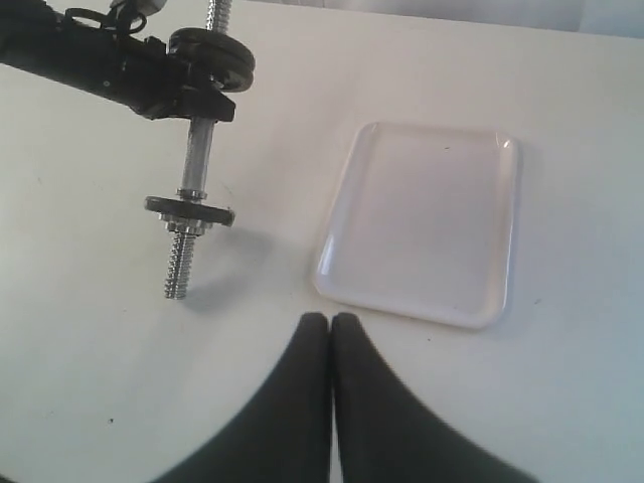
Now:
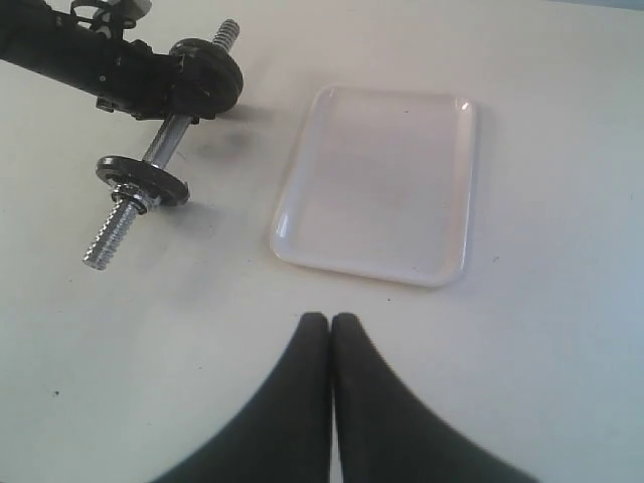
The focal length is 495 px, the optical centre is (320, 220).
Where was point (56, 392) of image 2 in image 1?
[111, 420]
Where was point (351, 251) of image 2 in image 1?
[392, 288]
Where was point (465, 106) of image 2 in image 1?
[506, 143]
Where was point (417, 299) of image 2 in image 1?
[457, 340]
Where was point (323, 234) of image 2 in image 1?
[364, 271]
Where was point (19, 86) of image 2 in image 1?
[78, 120]
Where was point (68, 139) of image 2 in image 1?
[124, 172]
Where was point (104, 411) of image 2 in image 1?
[155, 440]
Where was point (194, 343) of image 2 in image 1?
[240, 376]
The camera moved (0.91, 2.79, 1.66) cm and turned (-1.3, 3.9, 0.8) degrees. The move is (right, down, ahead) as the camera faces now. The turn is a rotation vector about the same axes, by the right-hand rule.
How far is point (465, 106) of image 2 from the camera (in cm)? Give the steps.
Match in image 1: (506, 143)
Lens distortion: small
Corrected for the turn = (506, 143) rotated by (1.3, -3.9, -0.8) degrees = (468, 131)
Parallax in y = 131 - 106 = 25 px
Pixels from centre = 131 - 220 = -89 px
Depth = (focal length · move down - pixels from centre · move ahead) / parallax = (495 · 2.79 - (-89) · 1.66) / 25 = (1381.05 - (-147.74)) / 25 = 1528.79 / 25 = 61.2 cm
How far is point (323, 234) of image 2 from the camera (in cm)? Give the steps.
Match in image 1: (364, 271)
Lens distortion: small
Corrected for the turn = (364, 271) rotated by (1.3, -3.9, -0.8) degrees = (331, 259)
Parallax in y = 259 - 234 = 25 px
Pixels from centre = 259 - 220 = 39 px
Depth = (focal length · move down - pixels from centre · move ahead) / parallax = (495 · 2.79 - 39 · 1.66) / 25 = (1381.05 - 64.74) / 25 = 1316.31 / 25 = 52.7 cm
